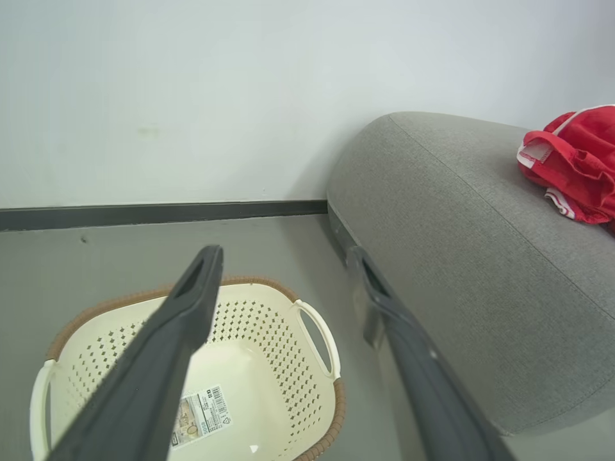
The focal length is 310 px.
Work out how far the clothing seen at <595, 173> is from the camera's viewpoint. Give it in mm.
~410 millimetres

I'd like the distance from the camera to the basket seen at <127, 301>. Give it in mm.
~342 millimetres

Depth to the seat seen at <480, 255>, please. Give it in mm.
~434 millimetres

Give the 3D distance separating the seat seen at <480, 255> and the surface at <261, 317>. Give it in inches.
~12.5 inches

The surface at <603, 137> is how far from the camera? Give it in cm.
~44.1 centimetres

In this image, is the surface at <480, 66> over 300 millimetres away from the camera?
yes

